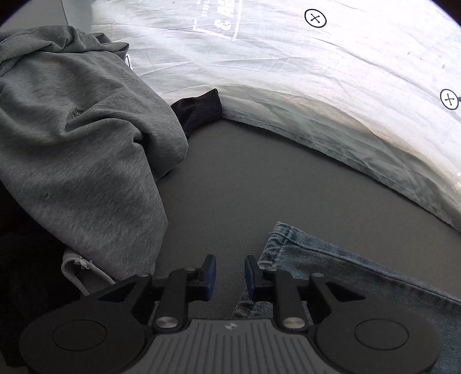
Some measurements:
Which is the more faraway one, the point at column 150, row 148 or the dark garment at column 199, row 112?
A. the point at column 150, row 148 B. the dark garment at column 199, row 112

B

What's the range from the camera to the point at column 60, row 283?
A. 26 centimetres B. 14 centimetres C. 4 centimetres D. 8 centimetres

B

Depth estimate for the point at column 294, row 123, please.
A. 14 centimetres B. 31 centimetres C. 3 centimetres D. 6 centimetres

B

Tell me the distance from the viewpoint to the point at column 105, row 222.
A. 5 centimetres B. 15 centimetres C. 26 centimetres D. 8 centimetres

B

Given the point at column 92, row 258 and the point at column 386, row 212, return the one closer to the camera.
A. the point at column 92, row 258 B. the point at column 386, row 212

A

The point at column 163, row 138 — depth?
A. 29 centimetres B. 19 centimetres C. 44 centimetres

B

